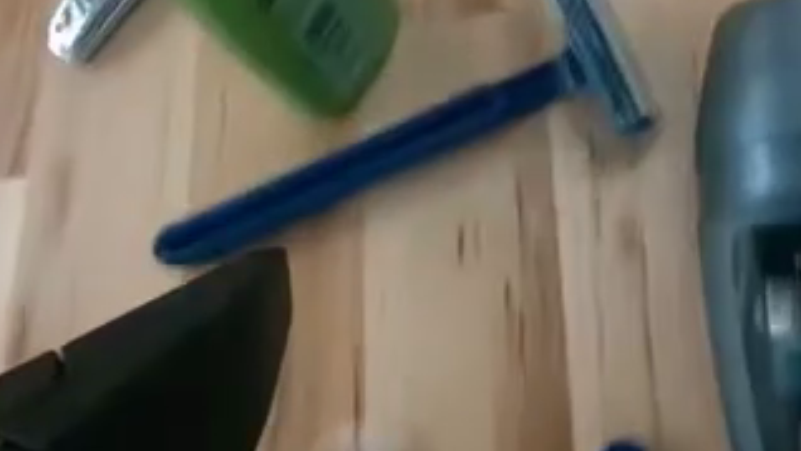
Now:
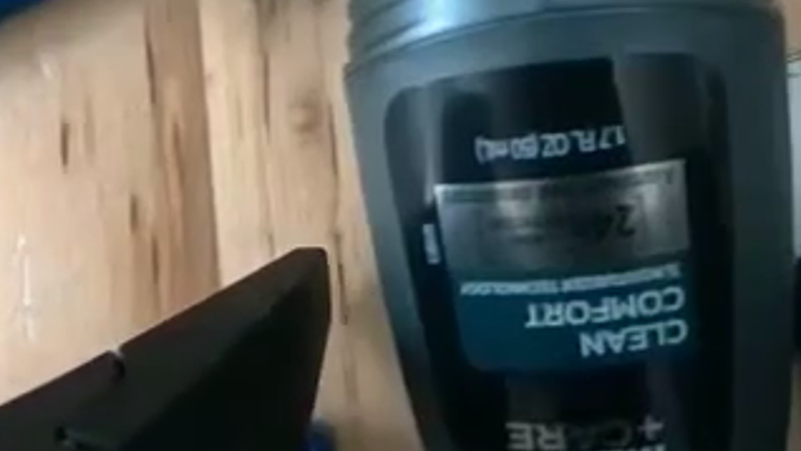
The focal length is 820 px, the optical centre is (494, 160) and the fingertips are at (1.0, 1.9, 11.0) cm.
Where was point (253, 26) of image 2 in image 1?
[588, 178]
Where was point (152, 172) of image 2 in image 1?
[519, 268]
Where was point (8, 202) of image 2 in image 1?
[422, 282]
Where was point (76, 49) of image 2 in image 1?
[469, 185]
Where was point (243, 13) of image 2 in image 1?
[582, 169]
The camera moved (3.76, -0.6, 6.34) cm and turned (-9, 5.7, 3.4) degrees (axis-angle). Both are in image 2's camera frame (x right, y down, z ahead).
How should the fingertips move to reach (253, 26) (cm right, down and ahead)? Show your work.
Same point in image 1: (588, 178)
Lens distortion: small
Without the rotation = (588, 178) rotated by (9, -5.7, -3.4) degrees = (503, 46)
Parallax in x = 503 - 253 = 250 px
Pixels from centre = 503 - 494 = 9 px
Depth = (focal length × move right - pixels from centre × move ahead) / parallax = (820 × 3.76 - 9 × 6.34) / 250 = (3083.2 - 57.06) / 250 = 3026.14 / 250 = 12.1 cm
Right of the camera = (x - centre x) × depth / focal length = (253 - 494) × 12.1 / 820 = -3.6 cm
Down from the camera = (y - centre y) × depth / focal length = (26 - 160) × 12.1 / 820 = -2.0 cm
From the fingertips = (right, down, depth) - fingertips = (-3.6, -2.0, 12.1) - (1.0, 1.9, 11.0) = (-4.6, -3.9, 1.1) cm
Between the fingers? no
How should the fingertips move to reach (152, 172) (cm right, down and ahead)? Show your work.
Same point in image 1: (519, 268)
Lens distortion: small
Without the rotation = (519, 268) rotated by (9, -5.7, -3.4) degrees = (440, 139)
Parallax in x = 440 - 152 = 288 px
Pixels from centre = 440 - 494 = -54 px
Depth = (focal length × move right - pixels from centre × move ahead) / parallax = (820 × 3.76 - (-54) × 6.34) / 288 = (3083.2 - (-342.36)) / 288 = 3425.56 / 288 = 11.9 cm
Right of the camera = (x - centre x) × depth / focal length = (152 - 494) × 11.9 / 820 = -5.0 cm
Down from the camera = (y - centre y) × depth / focal length = (172 - 160) × 11.9 / 820 = 0.2 cm
From the fingertips = (right, down, depth) - fingertips = (-5.0, 0.2, 11.9) - (1.0, 1.9, 11.0) = (-6.0, -1.7, 0.9) cm
Between the fingers? no
